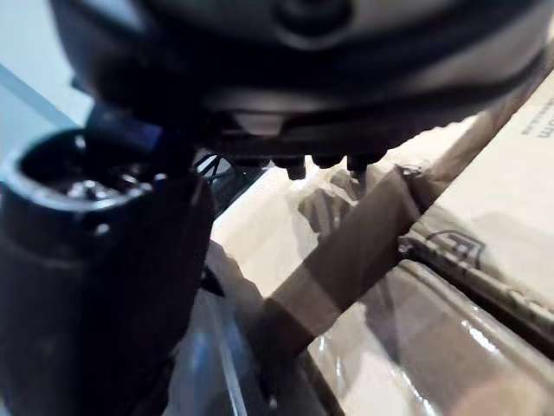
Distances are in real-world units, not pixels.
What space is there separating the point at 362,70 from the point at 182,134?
0.130 feet

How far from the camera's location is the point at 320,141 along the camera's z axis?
0.064 m

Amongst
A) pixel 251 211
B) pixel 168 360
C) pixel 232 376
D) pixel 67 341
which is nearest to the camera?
pixel 67 341

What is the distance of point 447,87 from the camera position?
0.052m

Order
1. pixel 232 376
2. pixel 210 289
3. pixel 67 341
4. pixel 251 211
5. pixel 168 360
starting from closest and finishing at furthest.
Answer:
pixel 67 341, pixel 168 360, pixel 232 376, pixel 210 289, pixel 251 211

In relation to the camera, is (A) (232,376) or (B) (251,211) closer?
(A) (232,376)

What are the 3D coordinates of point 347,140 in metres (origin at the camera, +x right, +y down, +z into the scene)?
(0.016, -0.018, 0.064)

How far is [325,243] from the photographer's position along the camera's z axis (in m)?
0.171

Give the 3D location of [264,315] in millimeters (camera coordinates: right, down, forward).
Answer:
(-10, 52, 131)

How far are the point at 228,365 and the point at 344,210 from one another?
0.368ft

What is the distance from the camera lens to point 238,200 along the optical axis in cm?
30.7

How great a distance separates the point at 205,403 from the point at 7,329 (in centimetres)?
5.9

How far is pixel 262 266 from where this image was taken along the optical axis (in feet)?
0.652

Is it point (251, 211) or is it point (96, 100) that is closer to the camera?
point (96, 100)

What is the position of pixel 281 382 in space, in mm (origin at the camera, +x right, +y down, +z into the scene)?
(-1, 61, 94)

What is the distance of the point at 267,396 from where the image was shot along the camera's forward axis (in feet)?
0.271

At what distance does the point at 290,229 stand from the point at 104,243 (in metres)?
0.164

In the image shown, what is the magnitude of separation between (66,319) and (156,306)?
0.053 feet

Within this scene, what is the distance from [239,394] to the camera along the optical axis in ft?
0.265

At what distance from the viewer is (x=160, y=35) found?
0.140 ft

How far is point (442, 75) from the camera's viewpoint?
0.049 meters
